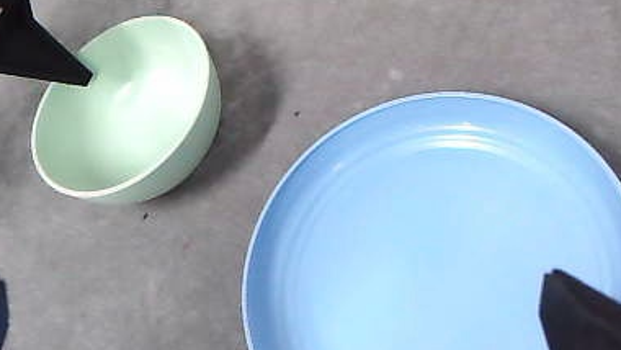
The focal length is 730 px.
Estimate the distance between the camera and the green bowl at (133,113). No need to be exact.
529 millimetres
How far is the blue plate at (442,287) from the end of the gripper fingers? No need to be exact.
270 millimetres
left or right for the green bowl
left
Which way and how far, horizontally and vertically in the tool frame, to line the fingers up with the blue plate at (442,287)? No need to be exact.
84 millimetres to the right, 143 millimetres down
